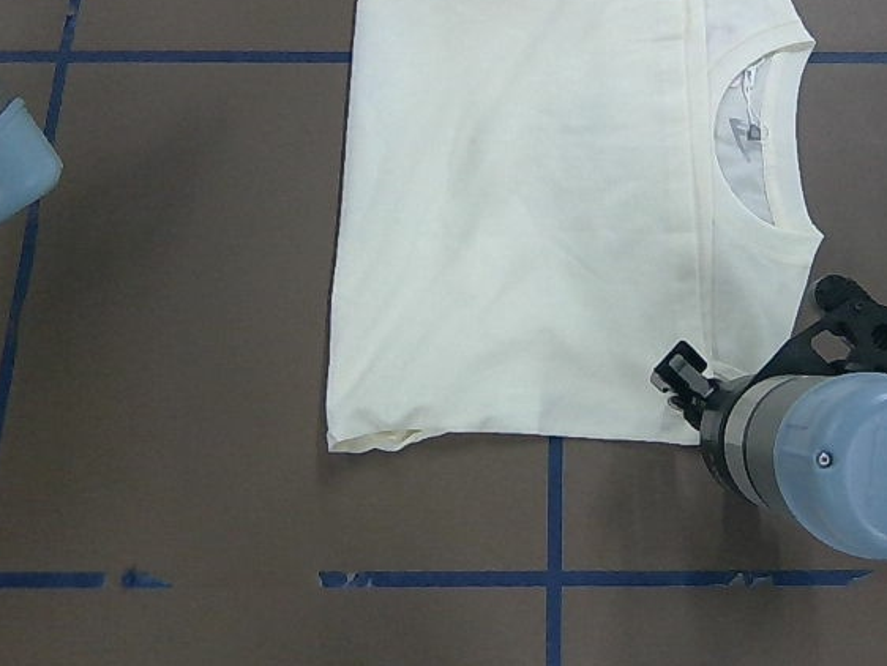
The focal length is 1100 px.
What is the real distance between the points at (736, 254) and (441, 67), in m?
0.28
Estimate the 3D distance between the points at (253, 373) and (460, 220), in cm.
18.7
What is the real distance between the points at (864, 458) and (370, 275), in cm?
45.0
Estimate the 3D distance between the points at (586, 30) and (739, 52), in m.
0.13
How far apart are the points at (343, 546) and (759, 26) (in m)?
0.51
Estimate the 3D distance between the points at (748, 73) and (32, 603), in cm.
64.6
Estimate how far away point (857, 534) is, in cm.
45.5
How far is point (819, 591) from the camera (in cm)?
75.7
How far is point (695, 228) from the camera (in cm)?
84.2
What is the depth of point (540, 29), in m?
0.90
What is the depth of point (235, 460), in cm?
78.6
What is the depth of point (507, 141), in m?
0.86
